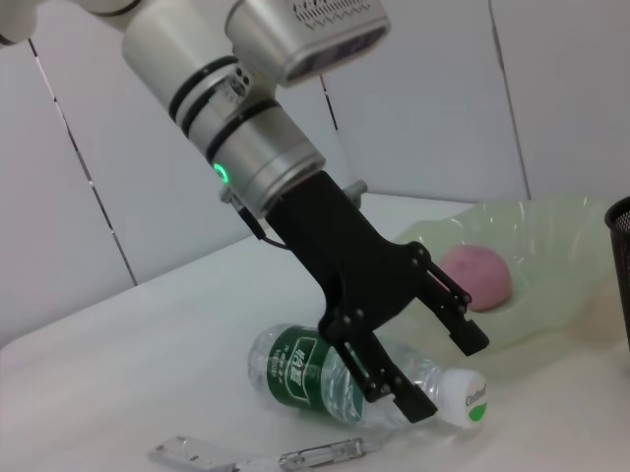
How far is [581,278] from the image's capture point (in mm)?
487

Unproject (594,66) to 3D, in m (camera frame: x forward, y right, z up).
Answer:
(0.567, 0.256, 0.162)

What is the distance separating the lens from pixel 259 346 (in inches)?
17.74

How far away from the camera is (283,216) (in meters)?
0.324

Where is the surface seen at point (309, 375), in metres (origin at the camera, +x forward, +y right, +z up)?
(0.402, -0.008, -0.093)

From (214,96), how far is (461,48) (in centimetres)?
46.1

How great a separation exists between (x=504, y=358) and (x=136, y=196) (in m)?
0.645

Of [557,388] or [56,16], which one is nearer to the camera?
[557,388]

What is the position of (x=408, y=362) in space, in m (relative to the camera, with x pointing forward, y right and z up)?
(0.378, 0.055, -0.079)

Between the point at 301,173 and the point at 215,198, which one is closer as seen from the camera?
the point at 301,173

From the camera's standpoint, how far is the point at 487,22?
0.656m

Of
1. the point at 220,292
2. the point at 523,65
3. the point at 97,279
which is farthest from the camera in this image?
the point at 97,279

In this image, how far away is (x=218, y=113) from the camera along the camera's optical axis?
33.1 centimetres

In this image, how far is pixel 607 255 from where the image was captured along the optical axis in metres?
0.475

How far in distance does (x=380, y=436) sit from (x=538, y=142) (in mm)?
412

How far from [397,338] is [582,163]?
0.287 meters

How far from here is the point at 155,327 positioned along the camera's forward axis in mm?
715

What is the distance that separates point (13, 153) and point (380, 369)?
2.314ft

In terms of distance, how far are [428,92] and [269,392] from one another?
0.492m

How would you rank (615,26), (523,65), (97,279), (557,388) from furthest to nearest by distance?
1. (97,279)
2. (523,65)
3. (615,26)
4. (557,388)

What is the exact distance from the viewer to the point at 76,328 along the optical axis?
2.632ft

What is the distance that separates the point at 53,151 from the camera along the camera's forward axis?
84.4 centimetres

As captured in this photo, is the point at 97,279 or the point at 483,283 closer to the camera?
the point at 483,283
